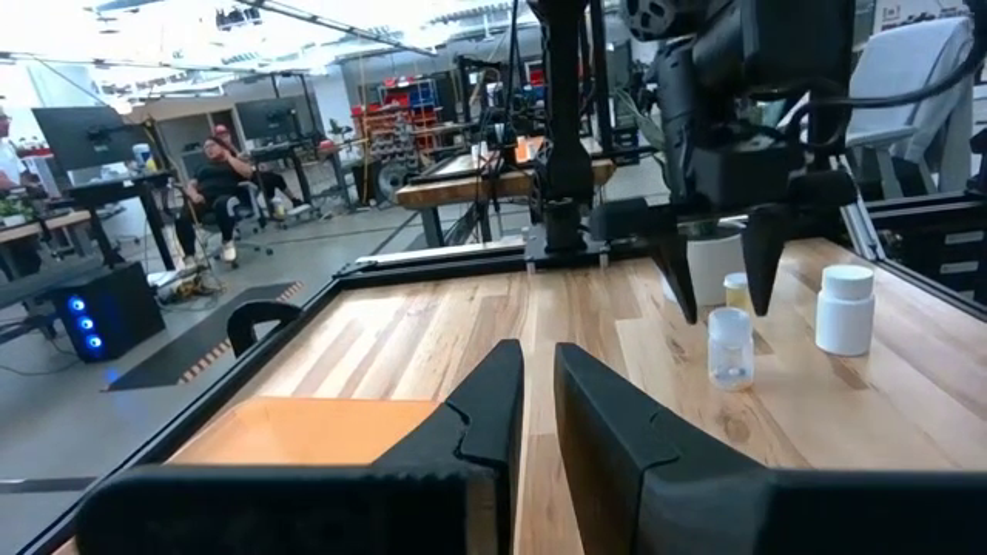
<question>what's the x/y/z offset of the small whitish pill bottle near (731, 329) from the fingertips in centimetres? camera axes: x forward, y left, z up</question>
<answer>[28.9, -17.8, -1.9]</answer>
